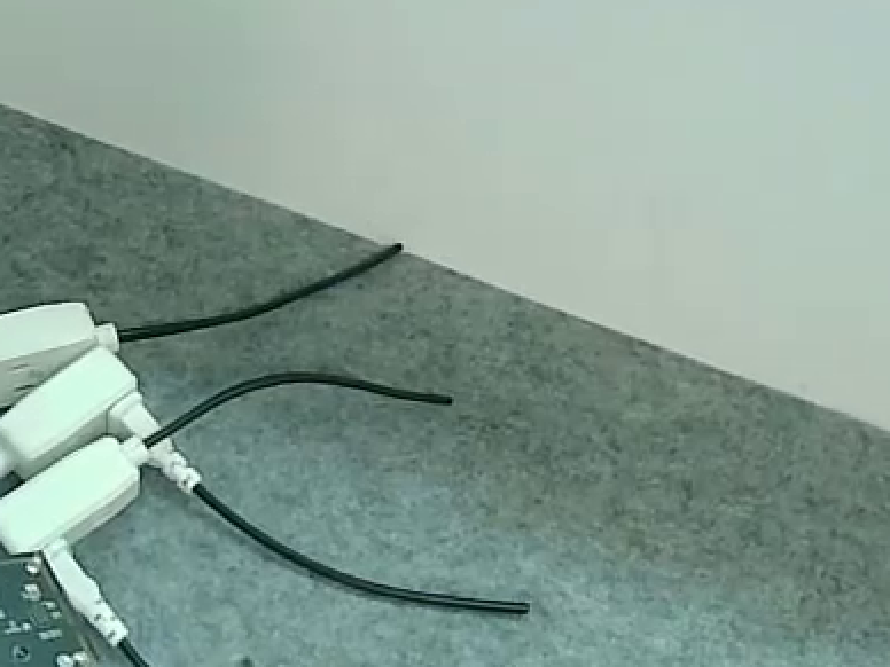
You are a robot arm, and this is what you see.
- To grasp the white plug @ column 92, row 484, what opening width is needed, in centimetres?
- 2.4 centimetres
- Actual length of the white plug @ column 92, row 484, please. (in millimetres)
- 48 millimetres
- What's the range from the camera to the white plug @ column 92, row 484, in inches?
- 13.2 inches
